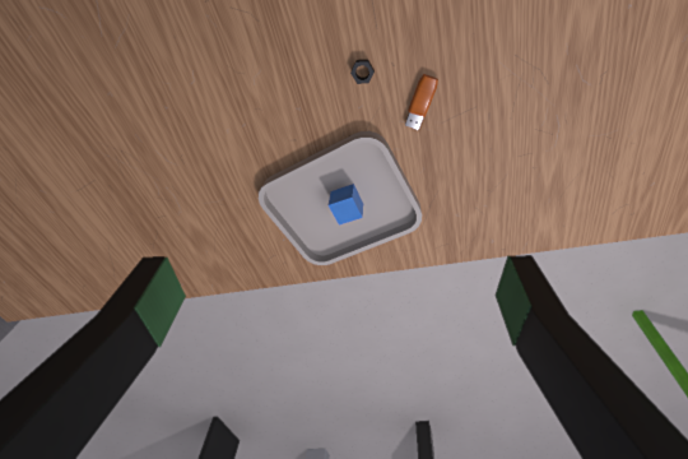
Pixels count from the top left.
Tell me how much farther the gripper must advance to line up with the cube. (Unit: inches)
7.6 inches
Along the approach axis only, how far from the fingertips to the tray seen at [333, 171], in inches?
8.6 inches
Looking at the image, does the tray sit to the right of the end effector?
No
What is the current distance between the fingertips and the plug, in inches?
8.7 inches
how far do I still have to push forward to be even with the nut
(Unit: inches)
8.5 inches
